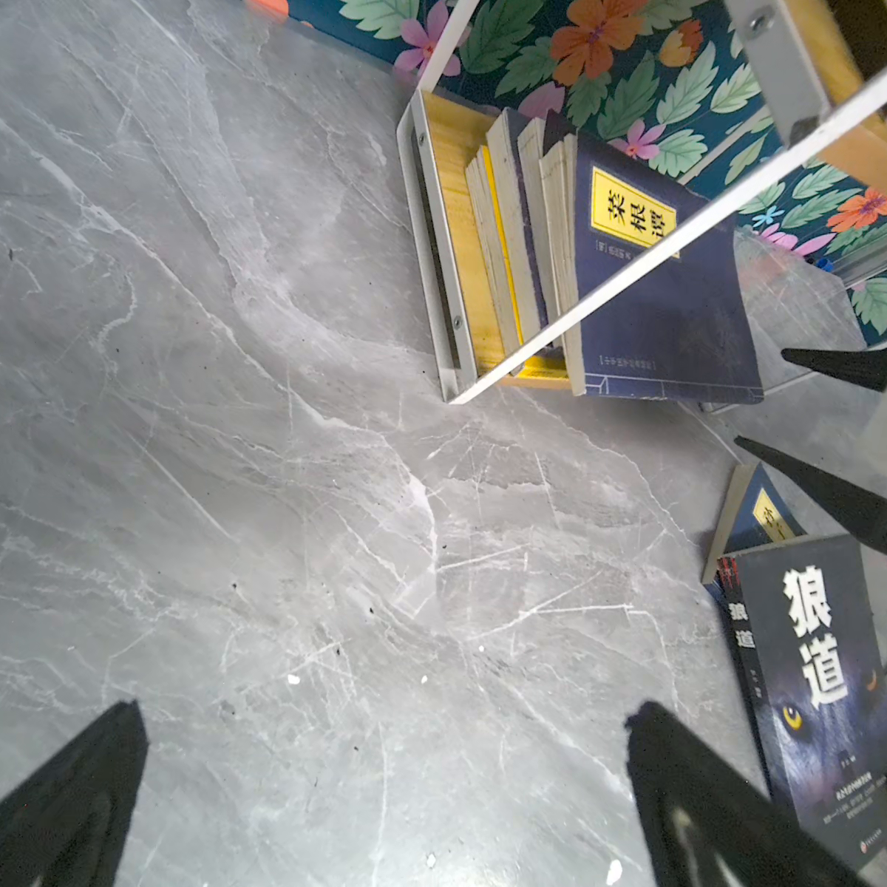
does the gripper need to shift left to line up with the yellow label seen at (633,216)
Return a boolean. False
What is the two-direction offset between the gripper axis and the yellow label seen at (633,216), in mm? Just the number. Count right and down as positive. (150, -72)
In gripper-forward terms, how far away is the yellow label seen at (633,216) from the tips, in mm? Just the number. 260
